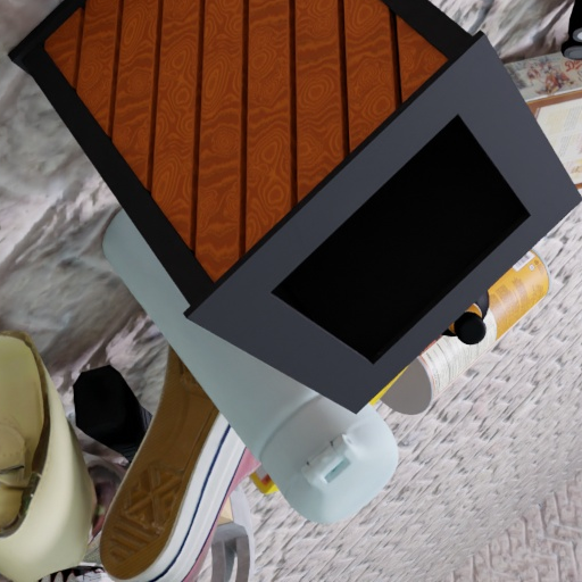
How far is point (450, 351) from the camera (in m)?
0.95
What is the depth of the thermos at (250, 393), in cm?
57.5
